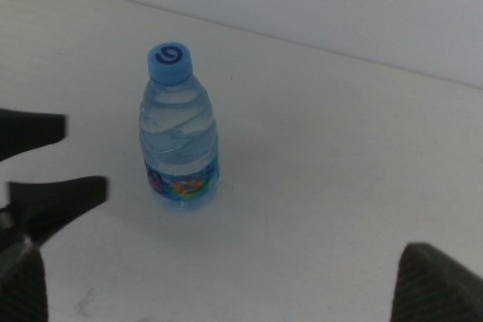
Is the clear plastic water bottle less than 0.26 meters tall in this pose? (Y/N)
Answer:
Y
